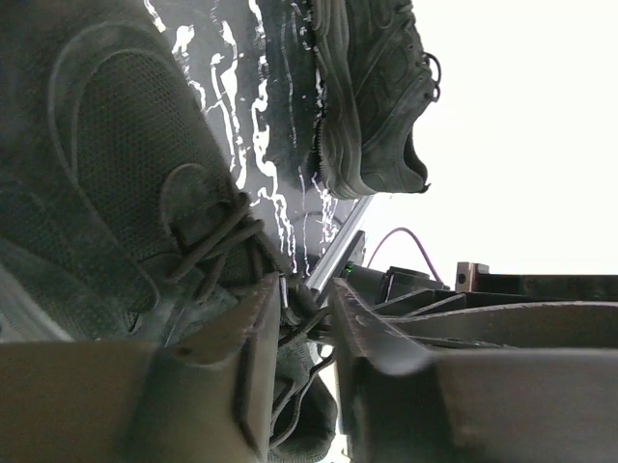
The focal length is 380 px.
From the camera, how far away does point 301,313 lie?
176 mm

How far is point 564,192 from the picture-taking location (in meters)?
0.655

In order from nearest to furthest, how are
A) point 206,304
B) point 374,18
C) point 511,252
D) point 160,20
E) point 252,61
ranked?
point 206,304 → point 160,20 → point 252,61 → point 374,18 → point 511,252

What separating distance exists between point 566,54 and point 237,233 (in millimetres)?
624

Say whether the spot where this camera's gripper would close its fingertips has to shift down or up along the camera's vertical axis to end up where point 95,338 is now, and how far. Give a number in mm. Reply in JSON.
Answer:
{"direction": "down", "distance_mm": 20}

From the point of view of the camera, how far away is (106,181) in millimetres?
118

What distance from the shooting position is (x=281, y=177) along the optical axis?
35.1 cm

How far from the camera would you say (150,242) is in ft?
0.424

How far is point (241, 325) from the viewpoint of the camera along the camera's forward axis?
92mm

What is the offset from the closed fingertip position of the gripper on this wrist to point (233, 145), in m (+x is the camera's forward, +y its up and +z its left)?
(0.125, 0.085, 0.054)

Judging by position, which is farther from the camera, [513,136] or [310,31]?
[513,136]

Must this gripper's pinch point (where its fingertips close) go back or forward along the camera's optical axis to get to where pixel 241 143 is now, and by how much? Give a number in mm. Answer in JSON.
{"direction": "forward", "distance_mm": 133}

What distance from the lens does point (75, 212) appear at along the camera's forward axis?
0.115 meters

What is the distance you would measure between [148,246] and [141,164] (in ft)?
0.092

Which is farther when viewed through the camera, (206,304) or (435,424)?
(206,304)

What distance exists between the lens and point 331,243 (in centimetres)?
51.9

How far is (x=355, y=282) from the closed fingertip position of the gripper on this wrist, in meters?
0.406

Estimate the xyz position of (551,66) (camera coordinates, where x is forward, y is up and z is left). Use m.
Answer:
(0.561, 0.255, -0.364)

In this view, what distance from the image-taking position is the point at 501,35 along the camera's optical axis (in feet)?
1.846

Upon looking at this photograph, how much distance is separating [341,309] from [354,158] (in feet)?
1.010

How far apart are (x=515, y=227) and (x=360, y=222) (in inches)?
13.19

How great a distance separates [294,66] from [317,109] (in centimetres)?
6.7

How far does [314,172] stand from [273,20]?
0.163 meters

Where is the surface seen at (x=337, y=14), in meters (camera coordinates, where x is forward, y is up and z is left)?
(0.327, 0.193, -0.024)

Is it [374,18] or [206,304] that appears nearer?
[206,304]

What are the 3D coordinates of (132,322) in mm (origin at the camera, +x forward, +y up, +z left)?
(139, -33, 66)

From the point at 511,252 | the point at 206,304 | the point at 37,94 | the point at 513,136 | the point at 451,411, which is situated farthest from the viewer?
the point at 511,252
